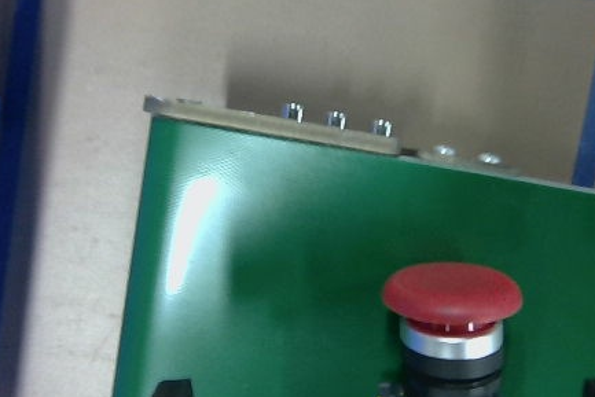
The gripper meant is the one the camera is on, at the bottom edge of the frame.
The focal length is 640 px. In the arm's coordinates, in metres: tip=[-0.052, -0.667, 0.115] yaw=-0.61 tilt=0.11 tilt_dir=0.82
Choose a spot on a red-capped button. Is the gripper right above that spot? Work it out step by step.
Red-capped button: pixel (451, 307)
Where the gripper would land: (382, 341)
Gap right in the image ≈ 0.019 m
Gap up in the image ≈ 0.015 m
Image right, in the arm's axes = (cos(yaw), sin(yaw)) = (cos(-0.61), sin(-0.61)) = (0.820, -0.573)
Image up, in the arm's axes = (-sin(yaw), cos(yaw)) = (0.573, 0.820)
Move = gap right × image right + gap up × image up = 0.019 × (0.820, -0.573) + 0.015 × (0.573, 0.820) = (0.024, 0.001) m
New position = tip + move = (-0.052, -0.667) + (0.024, 0.001) = (-0.028, -0.666) m
Length of the move = √(0.024² + 0.001²) = 0.024 m
Lined up (within 0.02 m)? 0.024 ≥ 0.02, so no
